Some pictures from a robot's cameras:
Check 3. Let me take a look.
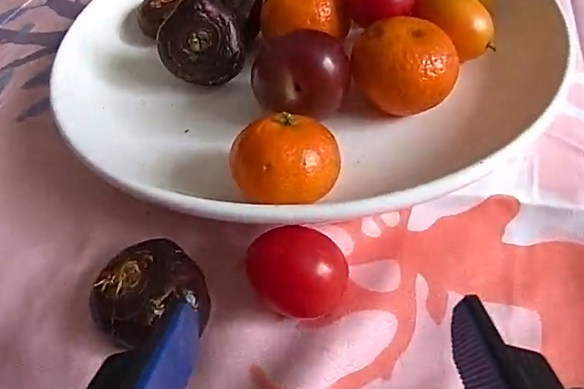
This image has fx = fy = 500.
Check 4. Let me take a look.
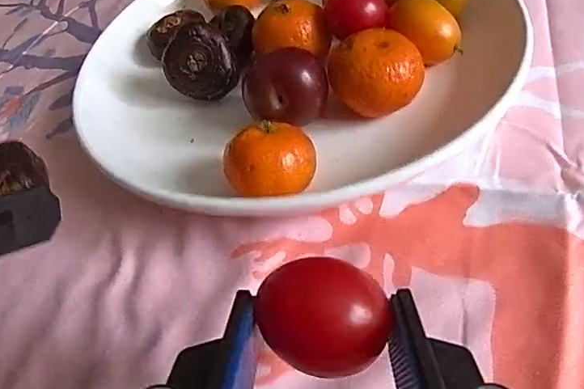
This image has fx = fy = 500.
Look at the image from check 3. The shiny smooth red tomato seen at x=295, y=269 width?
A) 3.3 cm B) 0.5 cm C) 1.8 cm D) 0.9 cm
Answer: A
